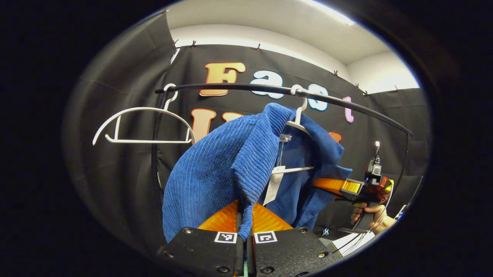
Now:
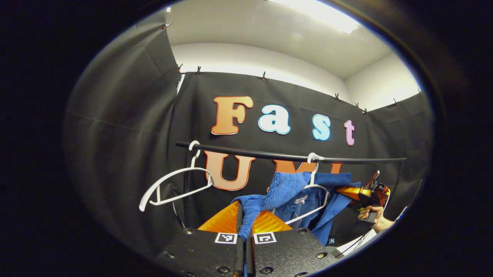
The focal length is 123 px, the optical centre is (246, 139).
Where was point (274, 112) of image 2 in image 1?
[267, 77]
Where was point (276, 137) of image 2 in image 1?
[267, 101]
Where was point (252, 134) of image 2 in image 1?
[241, 96]
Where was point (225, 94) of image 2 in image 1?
[217, 61]
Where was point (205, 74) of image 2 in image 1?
[200, 46]
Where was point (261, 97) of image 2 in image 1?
[254, 64]
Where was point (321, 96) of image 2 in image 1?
[319, 70]
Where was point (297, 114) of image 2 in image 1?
[292, 81]
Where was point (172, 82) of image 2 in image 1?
[166, 54]
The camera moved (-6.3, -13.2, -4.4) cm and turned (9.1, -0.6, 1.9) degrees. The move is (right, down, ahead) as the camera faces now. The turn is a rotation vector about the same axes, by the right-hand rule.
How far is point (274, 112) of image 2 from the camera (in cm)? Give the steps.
Same point in image 1: (267, 77)
Lens distortion: too large to triangulate
Estimated depth ≈ 81.8 cm
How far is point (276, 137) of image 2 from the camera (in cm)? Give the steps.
Same point in image 1: (267, 101)
Lens distortion: too large to triangulate
Estimated depth ≈ 77.8 cm
